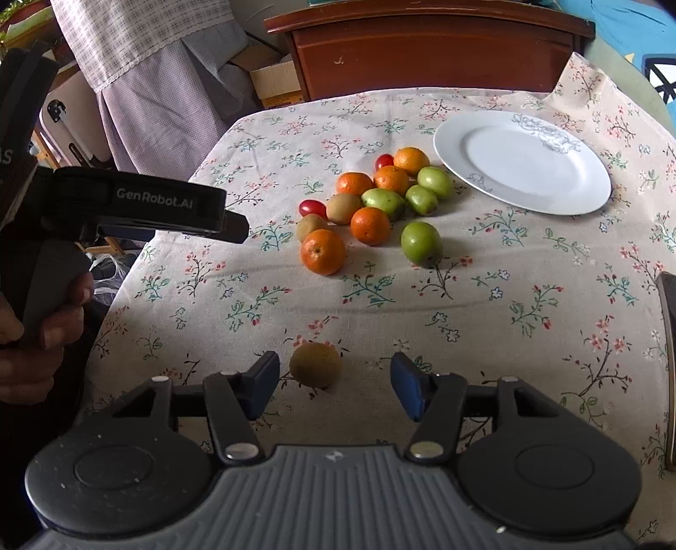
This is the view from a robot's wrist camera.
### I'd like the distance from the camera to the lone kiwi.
0.146 meters

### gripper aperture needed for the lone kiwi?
0.027 meters

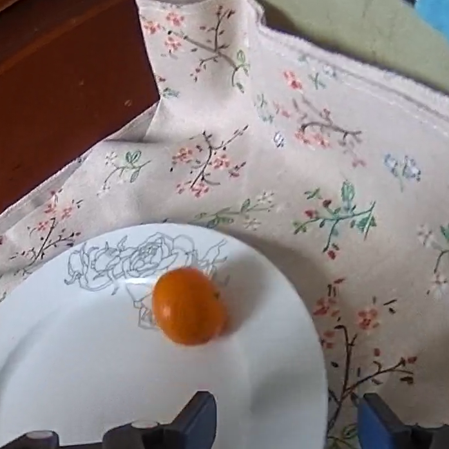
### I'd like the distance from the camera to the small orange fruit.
0.183 meters

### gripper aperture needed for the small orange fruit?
0.030 meters

